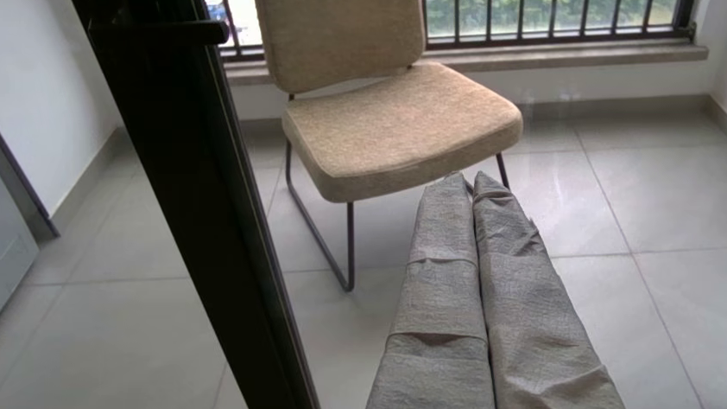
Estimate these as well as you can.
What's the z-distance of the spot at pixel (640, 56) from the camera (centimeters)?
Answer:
about 222.7 cm
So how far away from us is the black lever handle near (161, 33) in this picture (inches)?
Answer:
about 19.6 in
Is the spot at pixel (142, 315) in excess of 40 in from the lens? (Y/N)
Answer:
Y
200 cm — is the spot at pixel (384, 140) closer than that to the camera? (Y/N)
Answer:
Y
